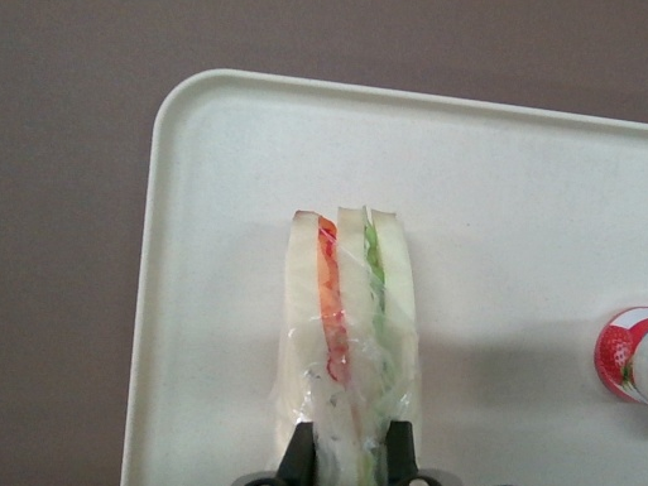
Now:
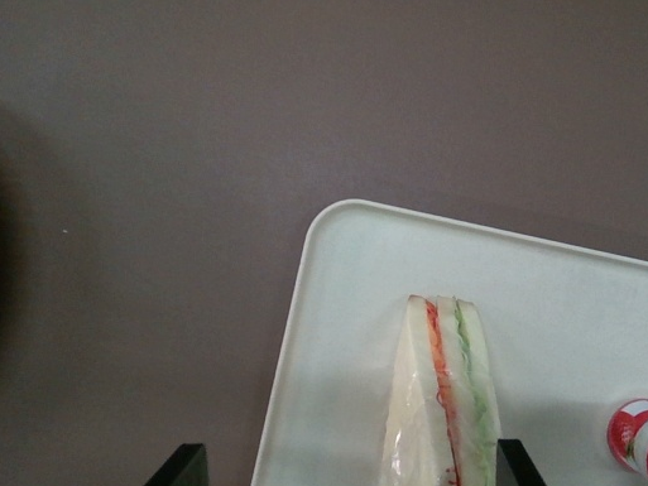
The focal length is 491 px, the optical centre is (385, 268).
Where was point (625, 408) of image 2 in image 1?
[616, 321]
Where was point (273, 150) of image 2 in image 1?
[95, 12]
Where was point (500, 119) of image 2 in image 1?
out of view
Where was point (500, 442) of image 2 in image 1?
on the gripper
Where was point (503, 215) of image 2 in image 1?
[432, 78]
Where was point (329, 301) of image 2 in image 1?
[201, 220]
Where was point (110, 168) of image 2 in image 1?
out of view
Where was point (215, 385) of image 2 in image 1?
[56, 355]
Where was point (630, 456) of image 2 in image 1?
[629, 382]
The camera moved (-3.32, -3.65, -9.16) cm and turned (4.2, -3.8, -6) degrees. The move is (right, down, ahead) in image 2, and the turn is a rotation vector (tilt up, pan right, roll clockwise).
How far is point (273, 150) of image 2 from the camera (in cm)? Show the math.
In image 1: (95, 12)
Lens distortion: small
With the camera's turn undone = (95, 12) rotated by (-4.2, 3.8, 6) degrees = (171, 39)
Parallax in y = 39 - 150 = -111 px
Pixels from centre = 39 - 268 = -229 px
Depth = (focal length * move down - pixels from centre * move ahead) / parallax = (491 * (-3.65) - (-229) * (-9.16)) / (-111) = (-1792.15 - 2097.64) / (-111) = -3889.79 / (-111) = 35.0 cm
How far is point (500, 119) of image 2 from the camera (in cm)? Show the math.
In image 1: out of view, so can't triangulate
Depth ~ 34.6 cm
